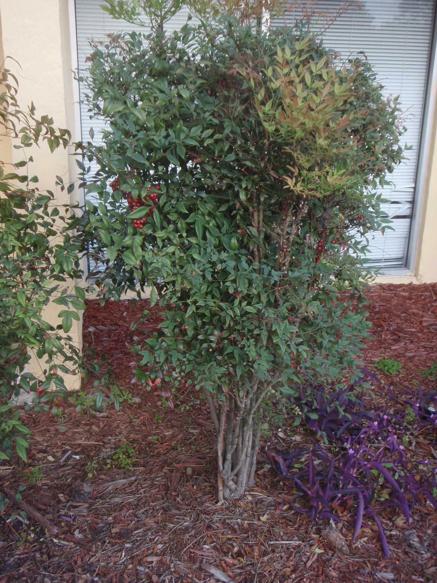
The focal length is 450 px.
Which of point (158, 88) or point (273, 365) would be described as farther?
point (273, 365)

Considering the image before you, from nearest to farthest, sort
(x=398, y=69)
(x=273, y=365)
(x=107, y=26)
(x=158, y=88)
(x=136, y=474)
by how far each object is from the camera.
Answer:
(x=158, y=88) → (x=273, y=365) → (x=136, y=474) → (x=107, y=26) → (x=398, y=69)

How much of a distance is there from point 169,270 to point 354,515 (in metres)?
1.65

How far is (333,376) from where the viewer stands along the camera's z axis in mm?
2166

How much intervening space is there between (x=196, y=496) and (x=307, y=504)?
0.60 metres

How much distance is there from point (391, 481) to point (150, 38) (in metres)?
2.42

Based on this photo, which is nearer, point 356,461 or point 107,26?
point 356,461

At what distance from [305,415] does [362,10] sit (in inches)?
174

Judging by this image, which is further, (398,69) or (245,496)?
(398,69)

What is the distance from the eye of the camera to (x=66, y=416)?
3.23 m

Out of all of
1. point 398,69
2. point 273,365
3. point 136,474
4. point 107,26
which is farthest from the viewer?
point 398,69

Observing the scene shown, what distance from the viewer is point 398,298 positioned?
491 cm

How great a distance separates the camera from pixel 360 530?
2.25 meters

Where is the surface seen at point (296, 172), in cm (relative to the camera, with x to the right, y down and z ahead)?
(29, -44, 167)

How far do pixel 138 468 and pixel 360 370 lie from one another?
165 centimetres

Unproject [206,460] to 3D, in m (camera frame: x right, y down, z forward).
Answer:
(-0.07, 1.03, 2.73)

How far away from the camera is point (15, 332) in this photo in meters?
1.93

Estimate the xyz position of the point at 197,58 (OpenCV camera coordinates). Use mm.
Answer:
(-112, -1265, 2432)

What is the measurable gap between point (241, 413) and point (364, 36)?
15.1 ft

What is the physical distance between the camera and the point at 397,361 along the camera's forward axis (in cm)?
390

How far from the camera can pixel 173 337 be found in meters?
1.94

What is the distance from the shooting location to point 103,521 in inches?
90.7

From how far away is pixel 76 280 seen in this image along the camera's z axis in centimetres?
339
